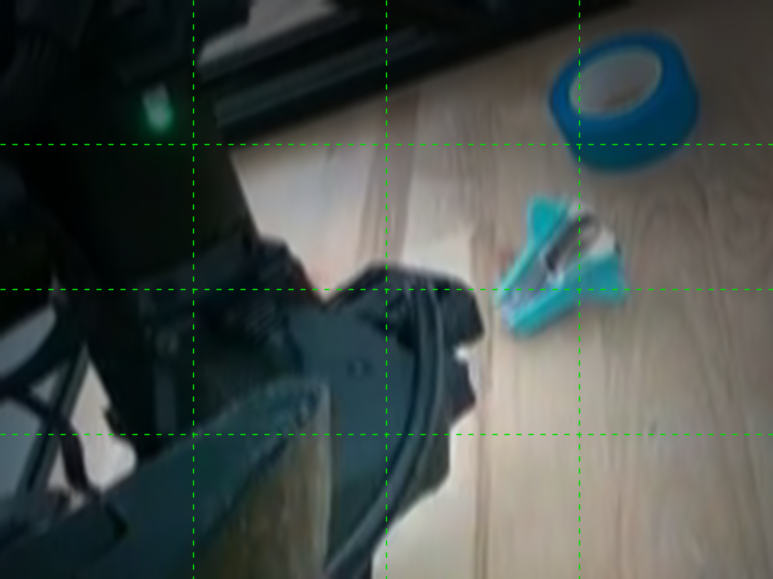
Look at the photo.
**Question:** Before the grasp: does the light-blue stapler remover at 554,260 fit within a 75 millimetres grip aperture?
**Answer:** Yes

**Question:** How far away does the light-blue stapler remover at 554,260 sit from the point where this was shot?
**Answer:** Approximately 414 millimetres

